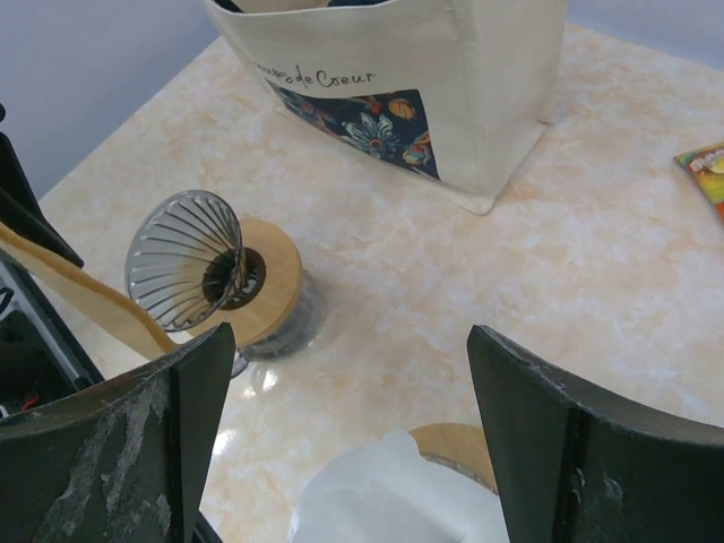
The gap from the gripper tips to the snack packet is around 44.5 centimeters.
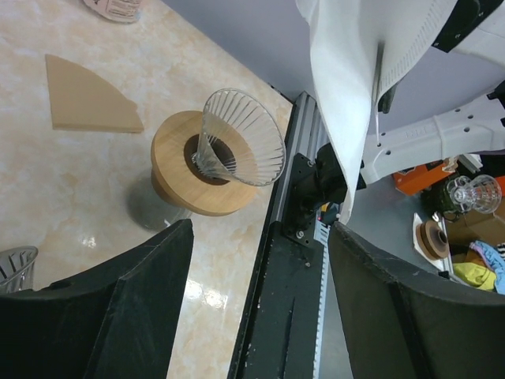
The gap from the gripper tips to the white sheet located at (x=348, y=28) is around 9.3 centimeters.
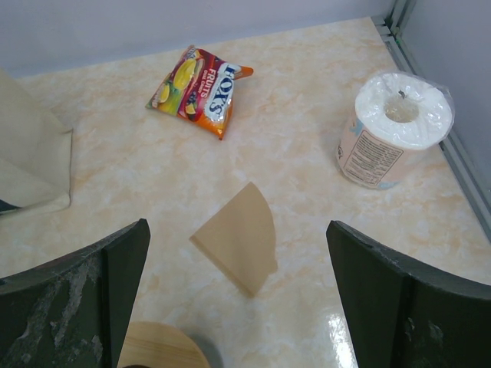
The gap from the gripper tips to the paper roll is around 27.6 centimeters.
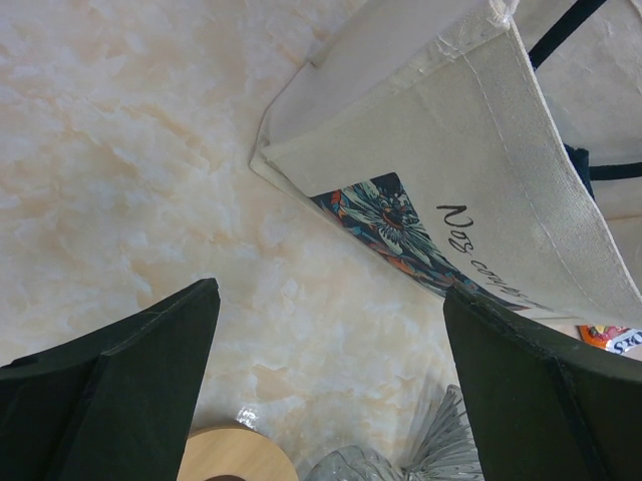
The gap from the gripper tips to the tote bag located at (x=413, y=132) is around 10.0 centimeters.
